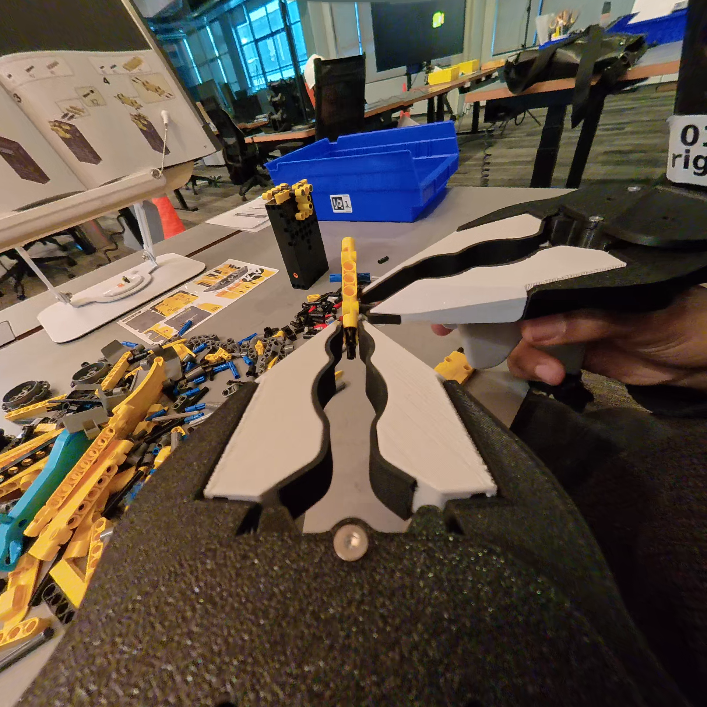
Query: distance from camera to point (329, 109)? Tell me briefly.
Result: About 181.5 cm.
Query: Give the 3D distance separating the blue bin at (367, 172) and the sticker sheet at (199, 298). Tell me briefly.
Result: Close to 31.3 cm.
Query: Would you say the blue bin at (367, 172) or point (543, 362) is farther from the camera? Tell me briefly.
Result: It's the blue bin at (367, 172).
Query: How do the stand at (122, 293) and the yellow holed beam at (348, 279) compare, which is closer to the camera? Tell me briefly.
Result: The nearer one is the yellow holed beam.
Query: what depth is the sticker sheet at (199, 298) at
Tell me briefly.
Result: 41.6 cm or so.
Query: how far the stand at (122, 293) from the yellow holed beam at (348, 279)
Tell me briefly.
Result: Roughly 46.4 cm in a straight line.
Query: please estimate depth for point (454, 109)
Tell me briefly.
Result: Its depth is about 448.4 cm.
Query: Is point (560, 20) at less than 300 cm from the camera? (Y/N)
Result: Y
